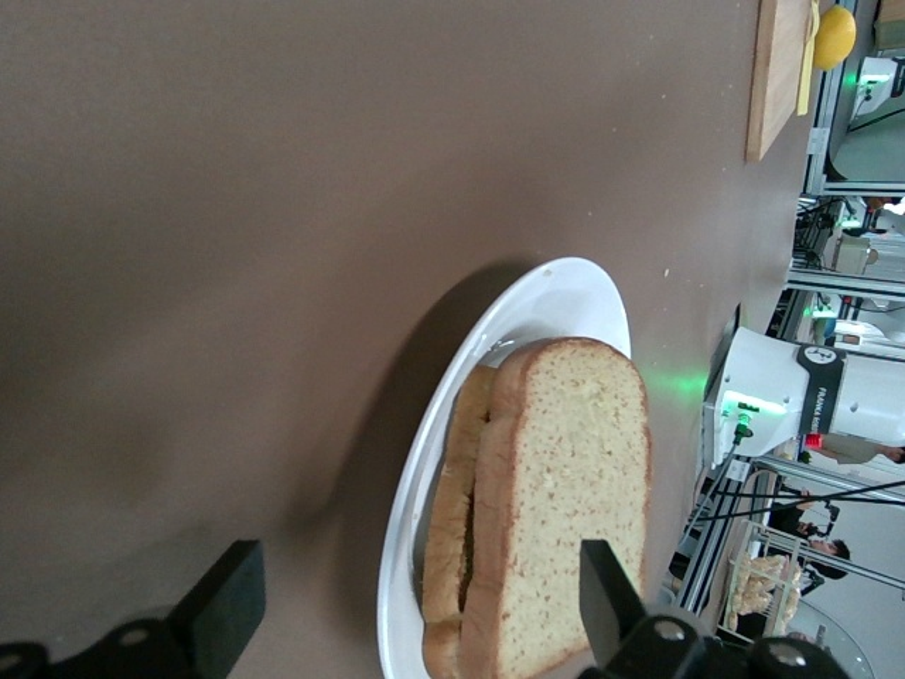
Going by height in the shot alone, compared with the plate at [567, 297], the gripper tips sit lower.
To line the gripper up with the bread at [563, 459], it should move 6 cm right and 1 cm up.
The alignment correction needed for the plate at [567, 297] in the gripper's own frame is 6 cm right and 8 cm up.
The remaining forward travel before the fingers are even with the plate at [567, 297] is 10 cm.
